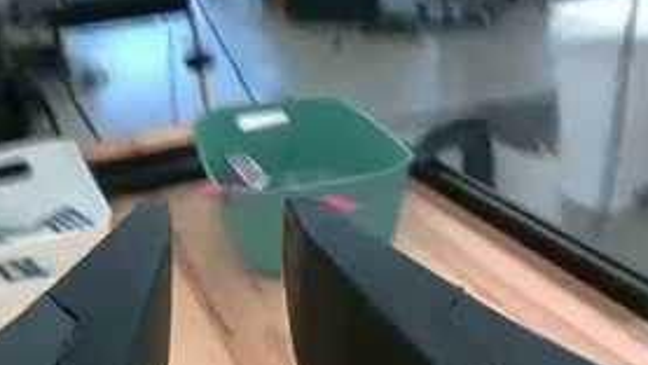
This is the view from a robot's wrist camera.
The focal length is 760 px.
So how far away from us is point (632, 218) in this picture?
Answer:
250.9 cm.
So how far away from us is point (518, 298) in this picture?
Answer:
56.3 cm.
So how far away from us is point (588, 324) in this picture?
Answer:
53.5 cm.
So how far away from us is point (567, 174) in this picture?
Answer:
261.9 cm.
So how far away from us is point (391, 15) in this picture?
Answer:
506.1 cm.
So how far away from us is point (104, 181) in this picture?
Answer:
73.2 cm.
